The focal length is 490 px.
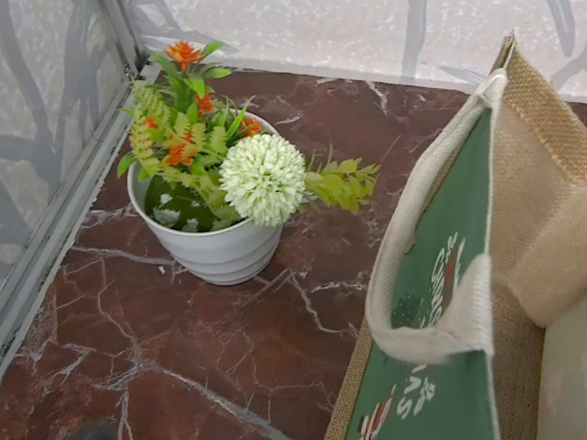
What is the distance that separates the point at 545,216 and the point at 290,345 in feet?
0.825

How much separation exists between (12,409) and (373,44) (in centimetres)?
52.5

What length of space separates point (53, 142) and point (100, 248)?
16.7 cm

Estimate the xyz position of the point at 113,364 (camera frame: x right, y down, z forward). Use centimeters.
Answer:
(-14.9, 11.4, 46.4)

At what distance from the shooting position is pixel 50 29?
1.898 feet

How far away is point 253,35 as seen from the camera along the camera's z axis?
664mm

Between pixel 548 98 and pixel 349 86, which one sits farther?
pixel 349 86

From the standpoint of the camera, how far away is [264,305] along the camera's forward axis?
48.0 centimetres

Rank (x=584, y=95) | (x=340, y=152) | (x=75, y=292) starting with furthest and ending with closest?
(x=584, y=95)
(x=340, y=152)
(x=75, y=292)

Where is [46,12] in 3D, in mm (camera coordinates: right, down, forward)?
(-266, -217, 568)

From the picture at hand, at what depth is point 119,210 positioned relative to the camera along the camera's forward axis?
1.806 feet

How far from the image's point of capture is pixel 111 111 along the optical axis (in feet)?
2.302

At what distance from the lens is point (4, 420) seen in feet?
1.472

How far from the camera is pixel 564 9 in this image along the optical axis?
0.538 m

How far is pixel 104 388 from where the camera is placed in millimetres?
454

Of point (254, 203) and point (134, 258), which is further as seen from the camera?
point (134, 258)

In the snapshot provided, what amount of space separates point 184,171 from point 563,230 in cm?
27.2

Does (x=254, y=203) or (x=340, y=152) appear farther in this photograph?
(x=340, y=152)

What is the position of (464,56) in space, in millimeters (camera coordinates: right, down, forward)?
(233, -208, 618)

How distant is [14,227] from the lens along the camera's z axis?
577 mm

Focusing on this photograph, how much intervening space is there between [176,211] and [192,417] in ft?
0.519

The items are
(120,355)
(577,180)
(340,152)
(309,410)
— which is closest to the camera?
(577,180)

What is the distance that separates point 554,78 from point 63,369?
25.31 inches
